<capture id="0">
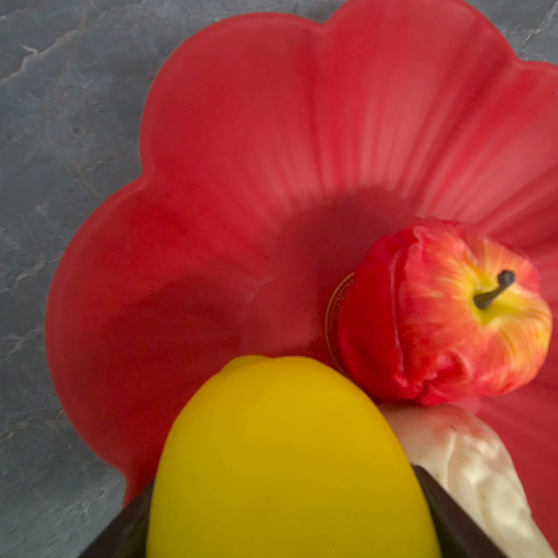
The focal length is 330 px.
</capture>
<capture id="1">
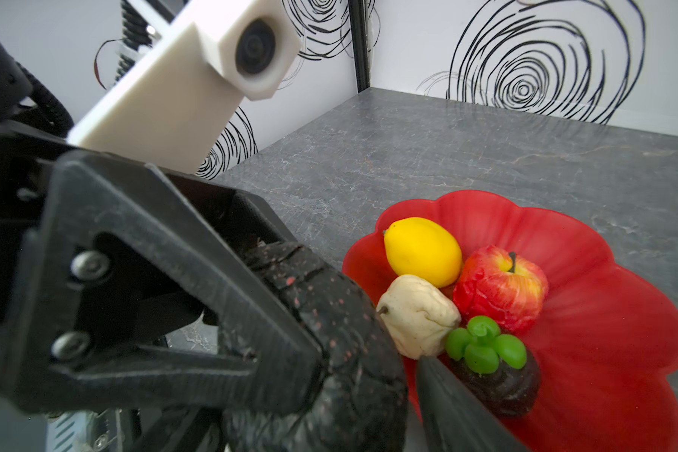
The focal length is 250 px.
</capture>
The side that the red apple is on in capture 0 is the right.
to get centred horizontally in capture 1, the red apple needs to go left.
